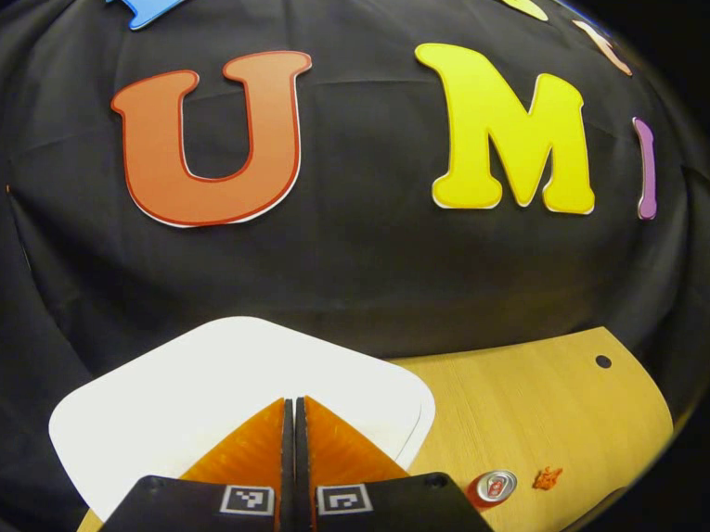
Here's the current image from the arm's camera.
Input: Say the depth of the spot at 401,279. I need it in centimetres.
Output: about 41.7 cm
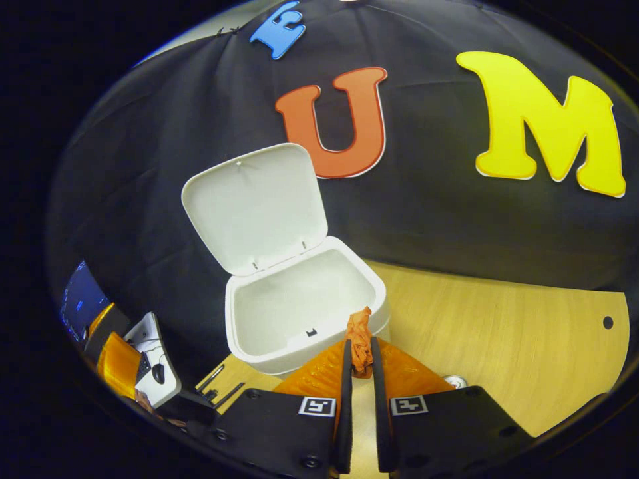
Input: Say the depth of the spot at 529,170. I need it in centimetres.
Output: about 22.0 cm
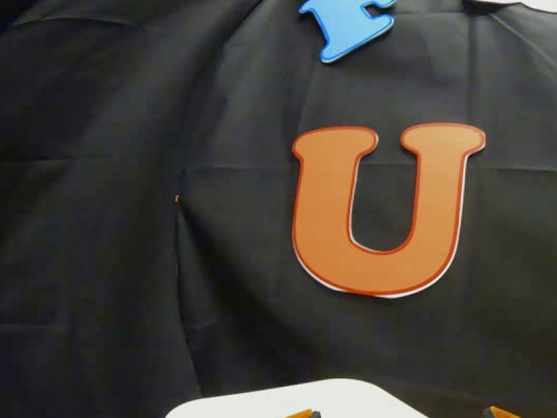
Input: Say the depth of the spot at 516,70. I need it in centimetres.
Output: about 38.4 cm
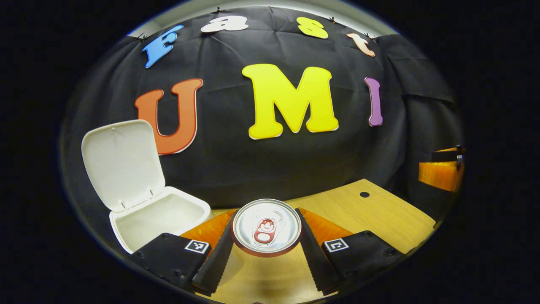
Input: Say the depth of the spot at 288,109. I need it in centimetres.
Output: about 41.6 cm
